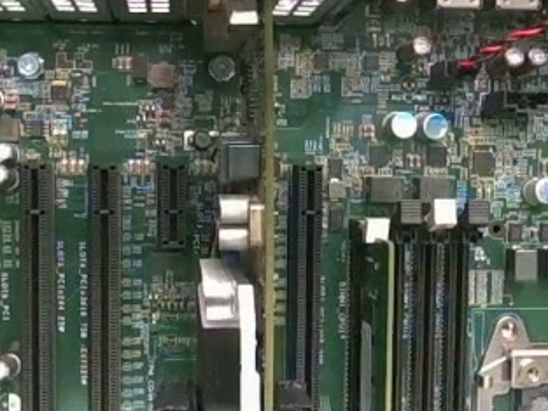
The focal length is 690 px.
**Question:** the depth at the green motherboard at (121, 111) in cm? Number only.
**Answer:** 20.9

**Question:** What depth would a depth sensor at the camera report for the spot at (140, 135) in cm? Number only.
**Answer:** 21.0

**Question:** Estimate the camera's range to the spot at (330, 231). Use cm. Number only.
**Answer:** 22.0

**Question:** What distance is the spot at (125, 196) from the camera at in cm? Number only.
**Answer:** 21.0

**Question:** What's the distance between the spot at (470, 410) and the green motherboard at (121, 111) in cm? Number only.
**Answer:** 14.7

